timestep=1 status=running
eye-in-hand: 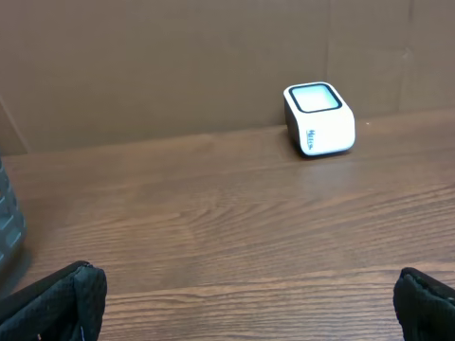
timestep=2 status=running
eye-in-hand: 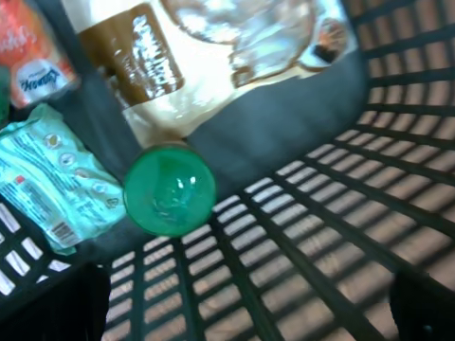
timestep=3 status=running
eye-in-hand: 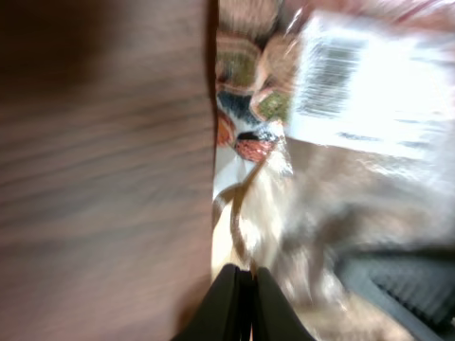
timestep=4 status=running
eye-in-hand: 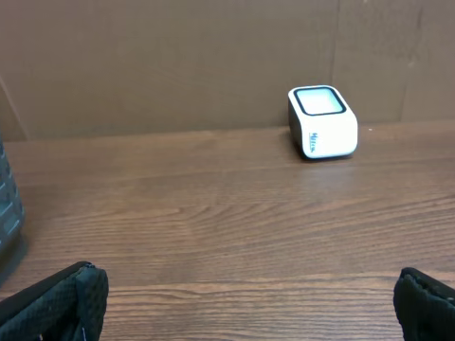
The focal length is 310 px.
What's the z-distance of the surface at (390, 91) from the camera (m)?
The scene depth at the surface at (390, 91) is 0.574 m.
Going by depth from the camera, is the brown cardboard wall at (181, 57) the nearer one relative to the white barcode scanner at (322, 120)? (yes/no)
No.
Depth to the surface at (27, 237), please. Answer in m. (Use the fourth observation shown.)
The scene depth at the surface at (27, 237) is 0.383 m.
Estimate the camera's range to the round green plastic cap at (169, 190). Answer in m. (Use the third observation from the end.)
From the lens, the round green plastic cap at (169, 190) is about 0.221 m away.
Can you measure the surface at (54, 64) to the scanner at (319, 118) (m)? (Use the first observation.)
The 3D distance between the surface at (54, 64) and the scanner at (319, 118) comes to 0.502 m.
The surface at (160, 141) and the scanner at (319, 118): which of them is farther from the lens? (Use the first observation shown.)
Ranking the surface at (160, 141) and the scanner at (319, 118) by depth, the farther comes out as the surface at (160, 141).
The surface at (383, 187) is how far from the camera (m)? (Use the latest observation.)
Along the camera's viewing axis, the surface at (383, 187) is 0.407 m out.
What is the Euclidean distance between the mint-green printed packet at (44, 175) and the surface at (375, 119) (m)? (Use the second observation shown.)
The mint-green printed packet at (44, 175) and the surface at (375, 119) sit about 0.304 m from each other.
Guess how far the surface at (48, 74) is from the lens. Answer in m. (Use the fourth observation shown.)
The picture puts the surface at (48, 74) at a depth of 0.611 m.
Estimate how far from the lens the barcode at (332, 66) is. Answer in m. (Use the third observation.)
Measured from the camera, the barcode at (332, 66) is 0.119 m away.
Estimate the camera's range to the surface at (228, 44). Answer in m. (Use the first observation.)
The surface at (228, 44) appears at a camera distance of 0.556 m.
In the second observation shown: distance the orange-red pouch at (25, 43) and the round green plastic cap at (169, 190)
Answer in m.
Measured in 3D, the distance from the orange-red pouch at (25, 43) to the round green plastic cap at (169, 190) is 0.153 m.
